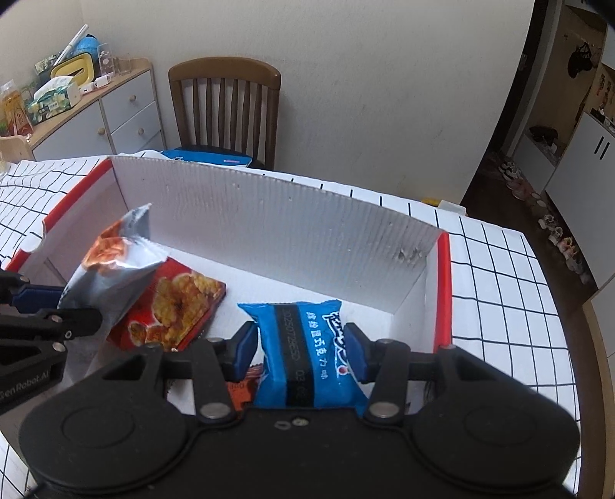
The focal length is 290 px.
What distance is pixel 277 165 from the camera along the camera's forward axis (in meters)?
1.092

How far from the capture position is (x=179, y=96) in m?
0.847

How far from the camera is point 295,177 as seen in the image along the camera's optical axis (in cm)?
35.9

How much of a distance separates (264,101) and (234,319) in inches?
31.98

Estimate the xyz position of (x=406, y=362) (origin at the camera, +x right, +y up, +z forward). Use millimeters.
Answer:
(32, -31, 80)

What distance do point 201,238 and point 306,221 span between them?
105mm

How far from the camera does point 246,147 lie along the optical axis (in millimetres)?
951

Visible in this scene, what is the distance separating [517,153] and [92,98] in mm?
3014

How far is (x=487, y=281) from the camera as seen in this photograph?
27.7cm

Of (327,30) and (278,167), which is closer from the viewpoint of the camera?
(327,30)

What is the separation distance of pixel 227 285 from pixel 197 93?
0.923 metres

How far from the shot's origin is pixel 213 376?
2.78 inches

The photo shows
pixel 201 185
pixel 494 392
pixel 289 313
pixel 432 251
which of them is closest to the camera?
pixel 494 392

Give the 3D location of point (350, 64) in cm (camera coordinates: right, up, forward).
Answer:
(15.5, 62.9, 74.2)

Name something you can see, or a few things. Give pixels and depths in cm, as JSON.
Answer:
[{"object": "box", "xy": [292, 227], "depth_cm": 20.4}, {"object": "desk", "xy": [500, 292], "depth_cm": 26.9}]

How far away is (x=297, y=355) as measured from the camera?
12.9 cm

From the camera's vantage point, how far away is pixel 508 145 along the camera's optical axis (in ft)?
6.732

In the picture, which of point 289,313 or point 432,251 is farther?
point 432,251
